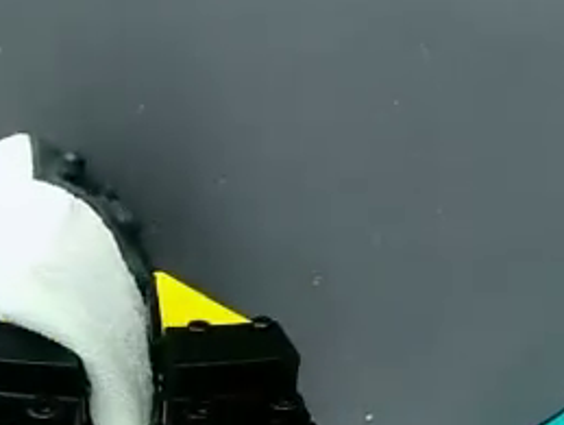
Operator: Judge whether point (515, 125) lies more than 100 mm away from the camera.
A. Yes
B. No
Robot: A. Yes
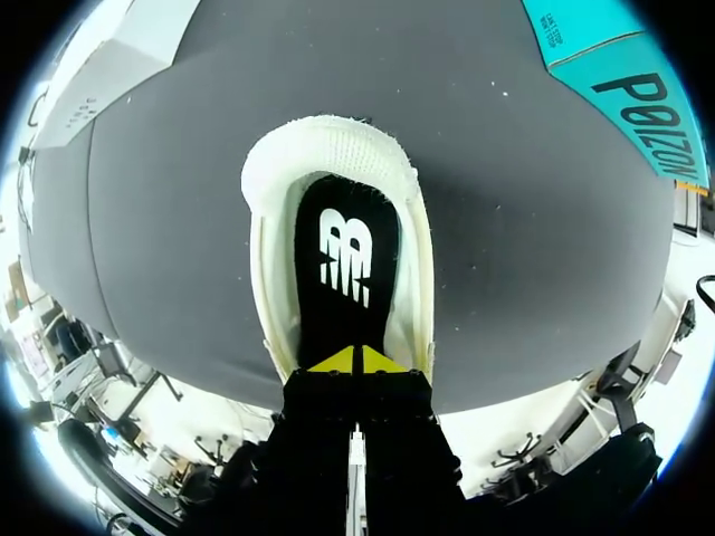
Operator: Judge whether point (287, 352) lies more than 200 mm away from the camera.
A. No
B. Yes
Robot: A. No
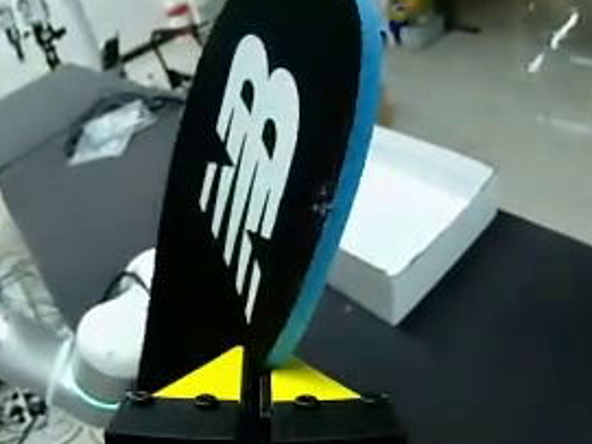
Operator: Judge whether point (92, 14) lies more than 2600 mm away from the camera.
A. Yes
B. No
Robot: A. Yes
